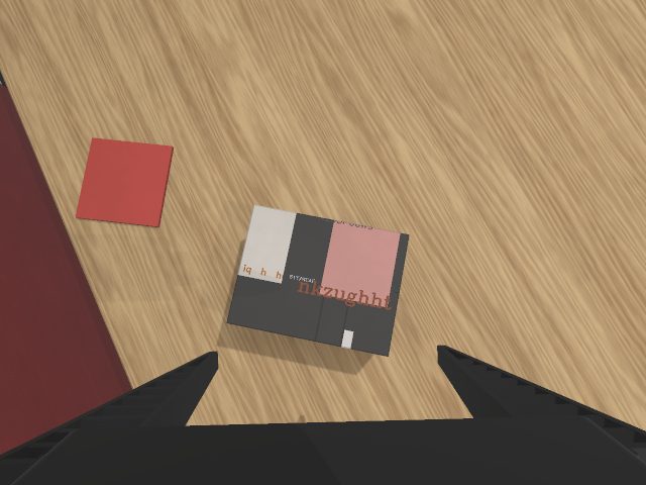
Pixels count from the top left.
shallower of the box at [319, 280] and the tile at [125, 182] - the box
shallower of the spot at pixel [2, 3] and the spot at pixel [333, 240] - the spot at pixel [333, 240]
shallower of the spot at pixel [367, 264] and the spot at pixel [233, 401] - the spot at pixel [367, 264]
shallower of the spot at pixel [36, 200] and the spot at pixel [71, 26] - the spot at pixel [71, 26]
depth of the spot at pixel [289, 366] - 35 cm
